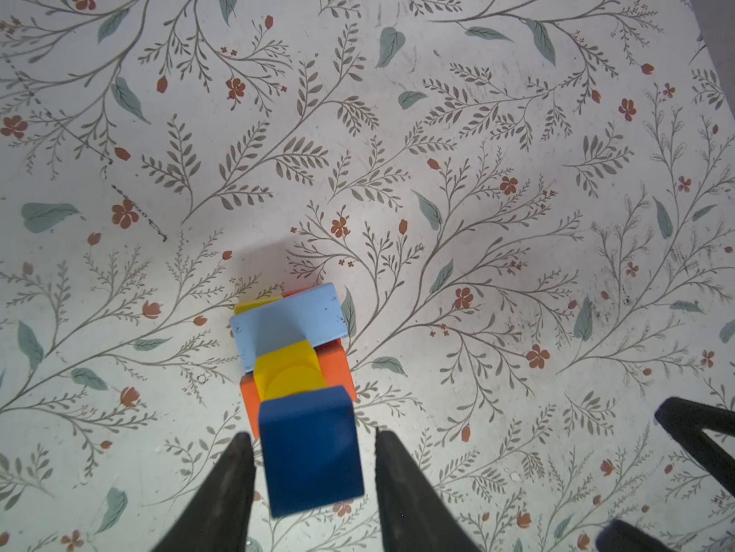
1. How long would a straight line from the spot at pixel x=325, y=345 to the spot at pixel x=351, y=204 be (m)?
They're about 0.098m apart.
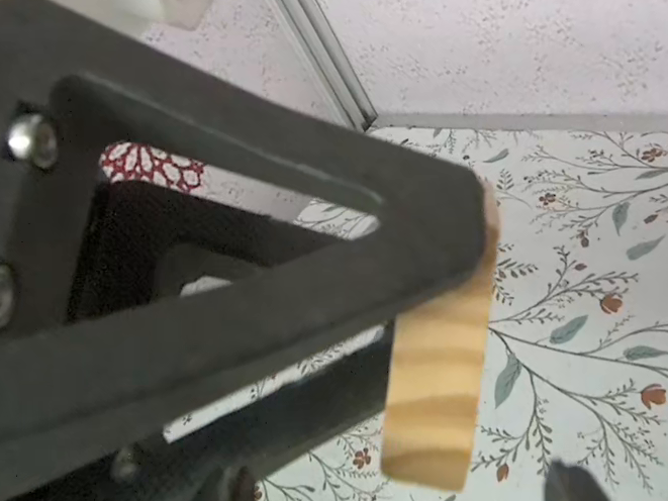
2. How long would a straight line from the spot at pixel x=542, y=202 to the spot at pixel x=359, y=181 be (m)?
They're about 0.514m apart.
